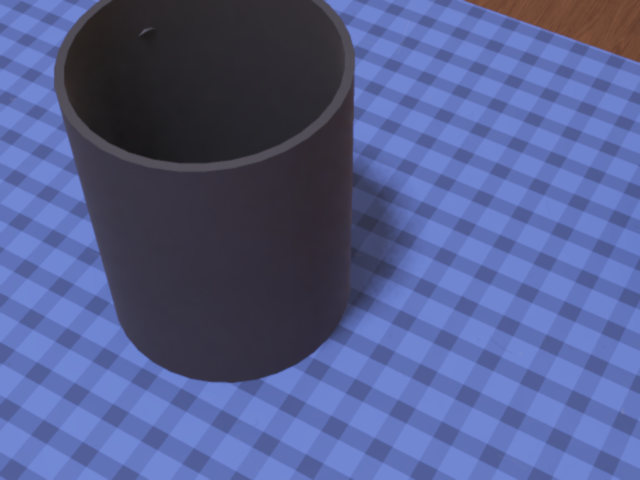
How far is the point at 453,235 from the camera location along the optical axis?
43.2 cm

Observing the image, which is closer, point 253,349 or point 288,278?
point 288,278

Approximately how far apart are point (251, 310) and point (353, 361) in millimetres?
56

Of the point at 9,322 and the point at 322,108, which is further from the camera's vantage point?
the point at 9,322

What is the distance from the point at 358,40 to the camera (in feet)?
1.657

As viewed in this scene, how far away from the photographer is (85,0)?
0.525 meters

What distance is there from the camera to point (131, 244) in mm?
340

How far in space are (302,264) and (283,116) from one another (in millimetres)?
73

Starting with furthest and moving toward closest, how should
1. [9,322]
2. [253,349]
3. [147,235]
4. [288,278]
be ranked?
[9,322]
[253,349]
[288,278]
[147,235]

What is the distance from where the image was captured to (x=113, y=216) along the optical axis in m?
0.334

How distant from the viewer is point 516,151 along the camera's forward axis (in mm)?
460

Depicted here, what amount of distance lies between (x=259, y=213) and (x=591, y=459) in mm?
146

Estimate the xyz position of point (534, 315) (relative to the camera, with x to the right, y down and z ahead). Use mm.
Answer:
(80, 28, 408)

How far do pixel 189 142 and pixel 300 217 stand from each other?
0.098 m

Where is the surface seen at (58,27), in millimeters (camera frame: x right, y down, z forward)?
(-123, -100, 513)

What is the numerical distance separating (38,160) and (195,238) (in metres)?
0.160

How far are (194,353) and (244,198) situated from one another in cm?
8.4

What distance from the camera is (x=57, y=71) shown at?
0.328 metres

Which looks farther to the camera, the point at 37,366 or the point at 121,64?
the point at 37,366

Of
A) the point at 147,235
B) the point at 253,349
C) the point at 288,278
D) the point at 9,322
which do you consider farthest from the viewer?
the point at 9,322

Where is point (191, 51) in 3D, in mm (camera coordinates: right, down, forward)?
(-45, -66, 383)

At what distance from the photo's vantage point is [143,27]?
1.201ft

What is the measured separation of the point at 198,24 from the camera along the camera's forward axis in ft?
1.227
